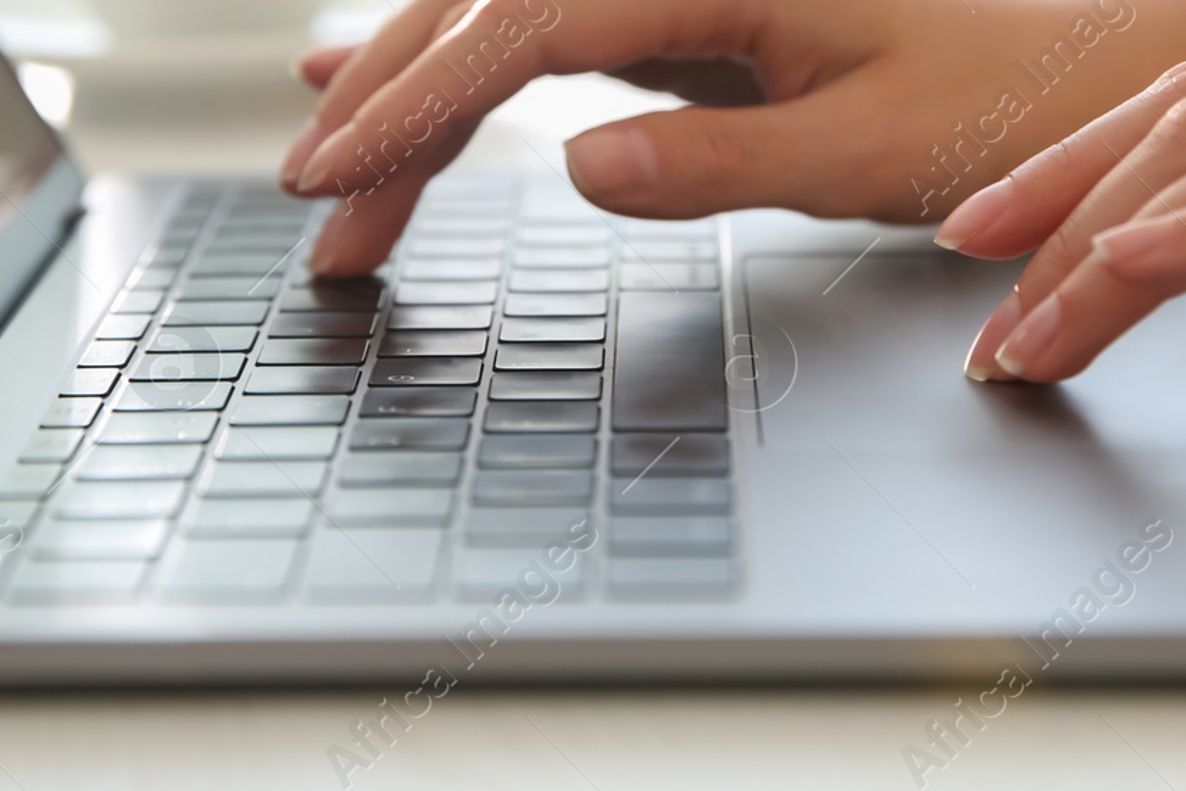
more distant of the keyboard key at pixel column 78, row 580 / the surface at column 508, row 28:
surface at column 508, row 28
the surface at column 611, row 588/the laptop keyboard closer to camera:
surface at column 611, row 588
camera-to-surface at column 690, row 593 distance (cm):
30
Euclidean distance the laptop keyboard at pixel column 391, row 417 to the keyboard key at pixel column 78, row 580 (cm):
6
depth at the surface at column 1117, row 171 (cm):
37
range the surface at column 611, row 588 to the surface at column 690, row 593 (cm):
1
